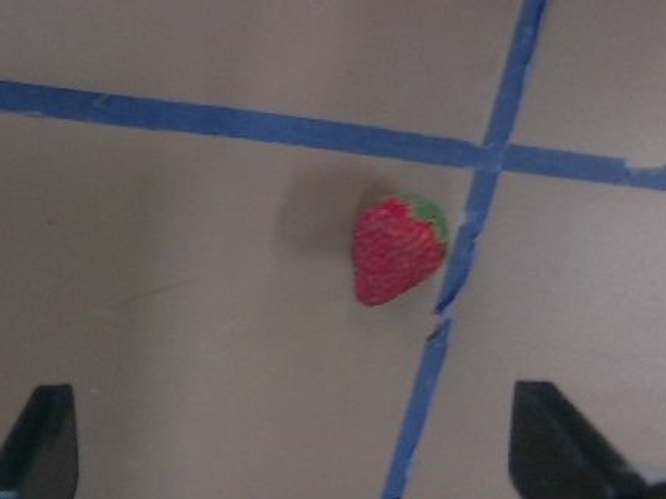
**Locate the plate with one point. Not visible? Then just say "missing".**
missing

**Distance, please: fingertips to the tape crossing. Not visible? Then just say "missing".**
140 millimeters.

